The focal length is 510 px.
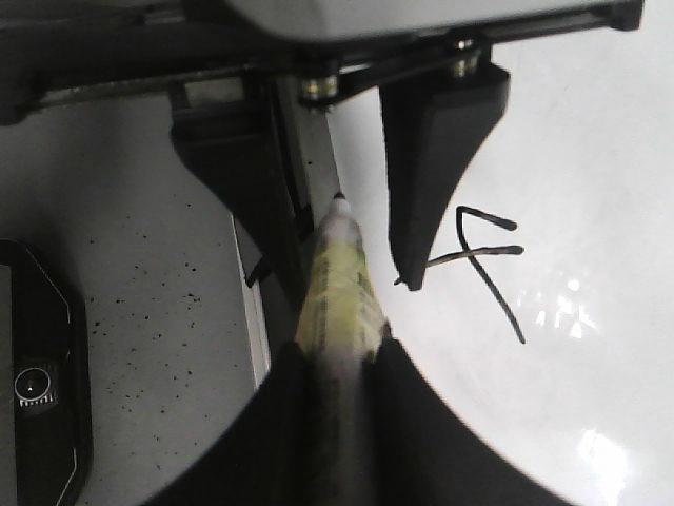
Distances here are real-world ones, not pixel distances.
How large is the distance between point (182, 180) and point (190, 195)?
0.122ft

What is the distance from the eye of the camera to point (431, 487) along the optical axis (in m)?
0.063

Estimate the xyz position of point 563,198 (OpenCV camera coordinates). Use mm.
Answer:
(105, -20, 244)

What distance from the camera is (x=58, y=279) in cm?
91.3

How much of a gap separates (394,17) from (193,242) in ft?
3.509

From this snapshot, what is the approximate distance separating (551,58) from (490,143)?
4.9 cm

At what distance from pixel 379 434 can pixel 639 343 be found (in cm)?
17.6

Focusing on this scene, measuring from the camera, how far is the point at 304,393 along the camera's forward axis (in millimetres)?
94

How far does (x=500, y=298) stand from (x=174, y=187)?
97.4cm

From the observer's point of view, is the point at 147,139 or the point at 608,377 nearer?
the point at 608,377

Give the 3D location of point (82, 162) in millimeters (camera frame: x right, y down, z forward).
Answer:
(-532, -163, 1069)

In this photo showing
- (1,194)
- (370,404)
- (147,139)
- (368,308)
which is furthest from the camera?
(147,139)

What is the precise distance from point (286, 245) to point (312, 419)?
0.182ft

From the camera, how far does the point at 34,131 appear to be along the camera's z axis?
105.8 cm

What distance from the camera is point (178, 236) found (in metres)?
1.083

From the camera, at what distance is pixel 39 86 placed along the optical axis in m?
0.113

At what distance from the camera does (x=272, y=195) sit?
5.05 inches

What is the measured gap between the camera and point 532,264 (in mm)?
247

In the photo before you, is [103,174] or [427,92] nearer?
[427,92]

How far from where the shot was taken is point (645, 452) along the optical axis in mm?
216

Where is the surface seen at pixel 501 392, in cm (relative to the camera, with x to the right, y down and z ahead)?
(7.6, 7.1, 24.6)

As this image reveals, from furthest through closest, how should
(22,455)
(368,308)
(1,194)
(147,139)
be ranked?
(147,139) > (1,194) > (22,455) > (368,308)

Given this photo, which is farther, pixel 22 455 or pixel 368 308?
pixel 22 455
